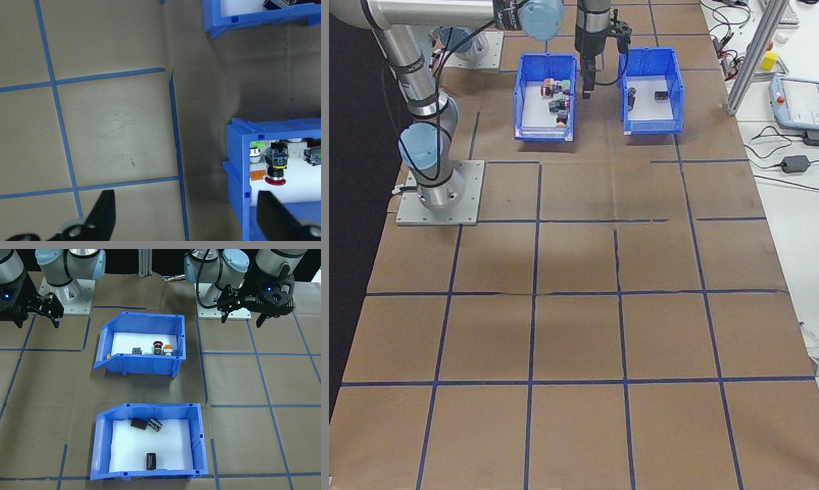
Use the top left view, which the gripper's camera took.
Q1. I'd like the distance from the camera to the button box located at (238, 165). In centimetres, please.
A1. around 39.0 cm

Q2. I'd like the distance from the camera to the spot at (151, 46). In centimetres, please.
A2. around 42.7 cm

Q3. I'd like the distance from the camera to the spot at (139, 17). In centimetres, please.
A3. around 41.6 cm

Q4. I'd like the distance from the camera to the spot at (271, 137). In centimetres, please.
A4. around 33.7 cm

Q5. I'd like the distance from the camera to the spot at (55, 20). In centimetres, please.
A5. around 41.7 cm

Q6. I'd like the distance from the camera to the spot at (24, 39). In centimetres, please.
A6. around 42.4 cm

